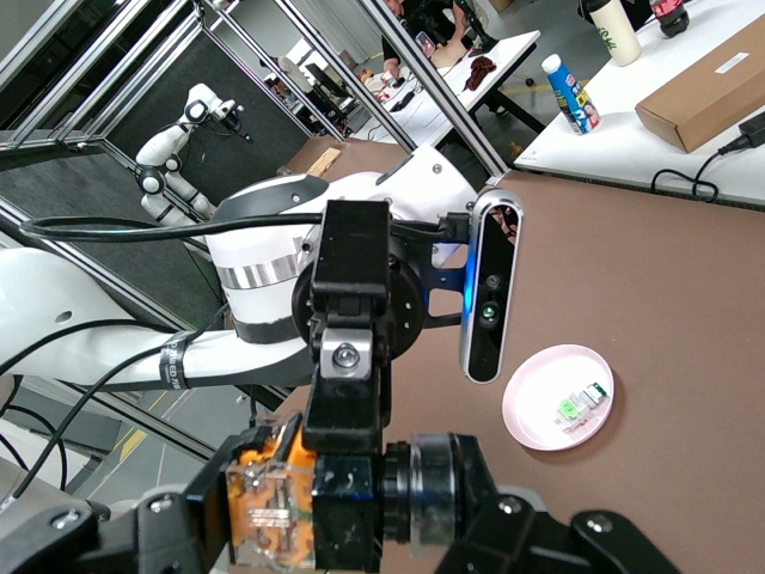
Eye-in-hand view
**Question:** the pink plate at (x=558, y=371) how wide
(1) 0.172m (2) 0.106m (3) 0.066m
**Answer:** (1) 0.172m

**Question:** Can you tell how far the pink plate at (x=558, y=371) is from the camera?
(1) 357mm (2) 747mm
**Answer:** (2) 747mm

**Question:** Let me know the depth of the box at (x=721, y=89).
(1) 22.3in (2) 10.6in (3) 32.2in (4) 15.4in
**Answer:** (3) 32.2in

